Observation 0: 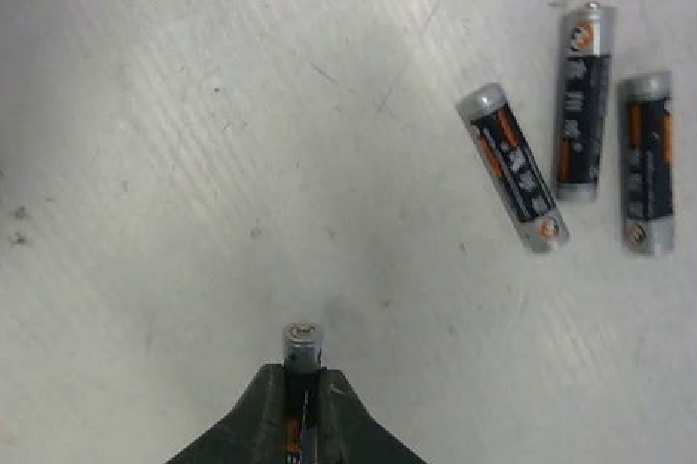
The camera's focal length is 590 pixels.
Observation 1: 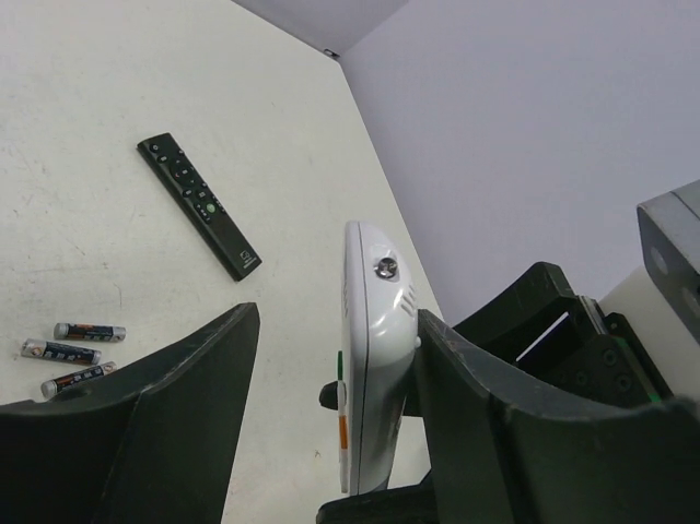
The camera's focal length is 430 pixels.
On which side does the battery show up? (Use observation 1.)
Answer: Left.
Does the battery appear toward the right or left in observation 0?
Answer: Right.
